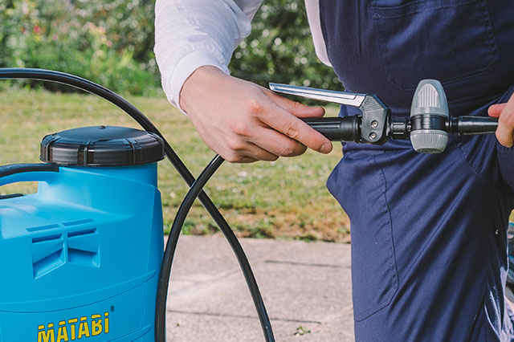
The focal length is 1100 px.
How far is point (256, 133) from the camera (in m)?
1.191
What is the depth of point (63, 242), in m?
1.149
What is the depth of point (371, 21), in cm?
141.5
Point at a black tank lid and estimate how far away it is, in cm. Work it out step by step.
Location: (102, 147)
Endpoints: (41, 147), (161, 145)
Apparent size = sqrt((161 - 41)^2 + (147 - 145)^2) = 120 px
True size ≈ 13.1 cm
Distance = focal length * true size / apparent size = 1100 * 13.1 / 120 = 120.1 cm
